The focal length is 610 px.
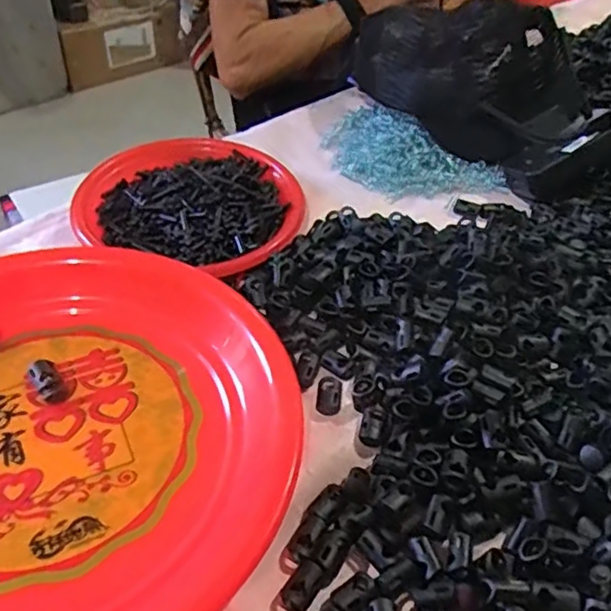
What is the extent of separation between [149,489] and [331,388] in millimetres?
111

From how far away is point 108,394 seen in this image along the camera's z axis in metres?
0.342

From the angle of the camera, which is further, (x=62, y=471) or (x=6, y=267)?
(x=6, y=267)

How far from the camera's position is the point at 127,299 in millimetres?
380

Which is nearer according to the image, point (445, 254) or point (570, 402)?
point (570, 402)

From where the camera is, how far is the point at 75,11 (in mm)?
1519

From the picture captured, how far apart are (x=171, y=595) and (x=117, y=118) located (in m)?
1.705

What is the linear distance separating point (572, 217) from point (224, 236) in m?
0.267

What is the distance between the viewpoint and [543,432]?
328 mm

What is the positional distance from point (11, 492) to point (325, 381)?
170mm

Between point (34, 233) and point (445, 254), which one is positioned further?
point (34, 233)

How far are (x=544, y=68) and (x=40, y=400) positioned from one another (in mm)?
461

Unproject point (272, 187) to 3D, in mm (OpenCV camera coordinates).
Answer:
(-26, -93, 474)

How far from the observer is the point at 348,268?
1.305ft

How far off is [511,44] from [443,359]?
1.005 ft

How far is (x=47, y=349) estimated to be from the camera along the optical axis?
362 millimetres

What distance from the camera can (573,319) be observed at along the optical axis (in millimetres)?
373

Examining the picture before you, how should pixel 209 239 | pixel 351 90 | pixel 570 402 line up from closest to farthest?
pixel 570 402
pixel 209 239
pixel 351 90

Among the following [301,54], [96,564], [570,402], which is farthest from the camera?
[301,54]

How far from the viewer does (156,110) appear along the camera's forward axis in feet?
6.026

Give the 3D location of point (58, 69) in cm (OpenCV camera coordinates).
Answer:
(-63.0, -60.2, 154.2)

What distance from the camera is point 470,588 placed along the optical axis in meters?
0.276

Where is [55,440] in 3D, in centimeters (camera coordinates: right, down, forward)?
(-13.3, 7.1, 32.0)
